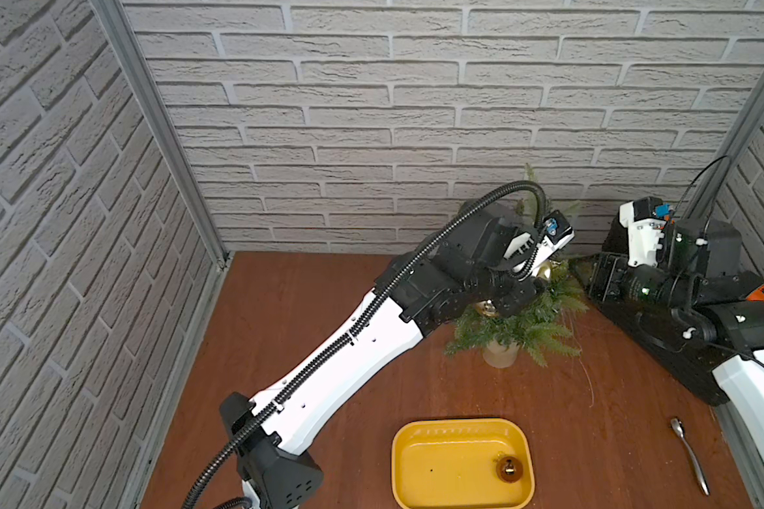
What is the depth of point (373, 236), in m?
1.23
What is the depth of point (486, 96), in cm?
94.6
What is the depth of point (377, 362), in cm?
48.8
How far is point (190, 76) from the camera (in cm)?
91.0
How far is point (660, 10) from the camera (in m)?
0.82
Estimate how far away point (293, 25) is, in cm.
83.8
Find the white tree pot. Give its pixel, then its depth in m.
(496, 357), 1.003 m
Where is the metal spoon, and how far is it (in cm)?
(678, 425), 92.2 cm
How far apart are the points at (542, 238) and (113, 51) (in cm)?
83.0
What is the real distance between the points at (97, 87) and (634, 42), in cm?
94.4
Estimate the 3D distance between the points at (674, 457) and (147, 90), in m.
1.23
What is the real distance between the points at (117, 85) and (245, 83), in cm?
21.9
